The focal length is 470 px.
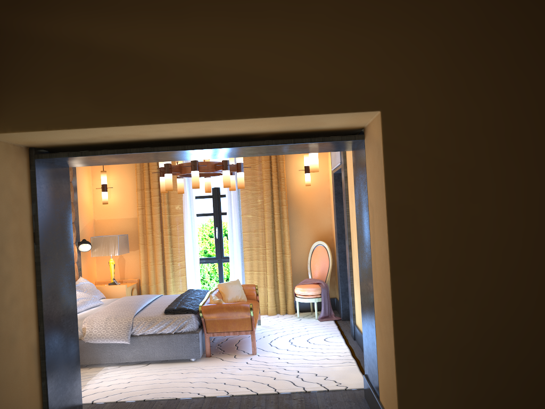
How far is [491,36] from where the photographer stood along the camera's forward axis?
291 centimetres

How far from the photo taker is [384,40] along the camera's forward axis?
2.92 meters

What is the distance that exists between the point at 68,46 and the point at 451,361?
3.07m

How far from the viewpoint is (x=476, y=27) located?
291cm

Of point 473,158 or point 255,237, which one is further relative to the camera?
point 255,237

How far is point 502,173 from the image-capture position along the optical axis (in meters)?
2.91

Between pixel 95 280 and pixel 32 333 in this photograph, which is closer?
pixel 32 333

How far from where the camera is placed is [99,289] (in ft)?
23.1

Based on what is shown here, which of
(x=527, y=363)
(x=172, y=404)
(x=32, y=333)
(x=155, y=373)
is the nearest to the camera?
(x=527, y=363)

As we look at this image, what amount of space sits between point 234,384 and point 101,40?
3192mm

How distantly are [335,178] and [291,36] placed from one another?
4.10 metres

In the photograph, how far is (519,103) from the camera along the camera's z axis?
2.91 meters

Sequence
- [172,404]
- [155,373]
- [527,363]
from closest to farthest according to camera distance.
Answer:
[527,363] → [172,404] → [155,373]

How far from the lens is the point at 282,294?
24.6ft

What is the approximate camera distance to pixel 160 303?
5.97m

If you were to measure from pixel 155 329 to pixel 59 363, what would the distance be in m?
1.61

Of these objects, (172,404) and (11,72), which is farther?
(172,404)

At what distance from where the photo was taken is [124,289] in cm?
705

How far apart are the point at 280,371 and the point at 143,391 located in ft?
4.37

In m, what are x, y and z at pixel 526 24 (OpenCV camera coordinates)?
(1.56, -1.17, 2.91)

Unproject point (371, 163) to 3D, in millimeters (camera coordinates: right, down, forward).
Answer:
(687, -354, 3267)

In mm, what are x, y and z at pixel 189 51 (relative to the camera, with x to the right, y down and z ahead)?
(-517, -1011, 2929)

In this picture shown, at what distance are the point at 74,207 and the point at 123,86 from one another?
4.51m
